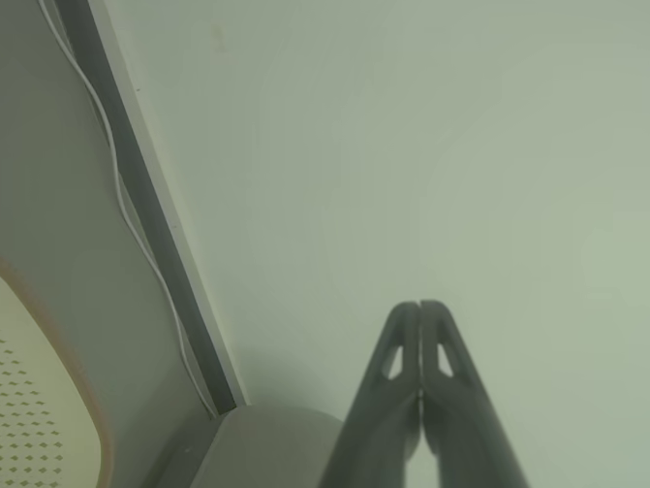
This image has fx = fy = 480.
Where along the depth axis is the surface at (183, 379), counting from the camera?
38.1 inches
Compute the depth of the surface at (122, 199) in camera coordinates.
33.4 inches
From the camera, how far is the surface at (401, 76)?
26.5 inches
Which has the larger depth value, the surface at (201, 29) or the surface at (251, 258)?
the surface at (251, 258)
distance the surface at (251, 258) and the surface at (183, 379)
11.4 inches
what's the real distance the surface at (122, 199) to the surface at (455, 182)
21.1 inches
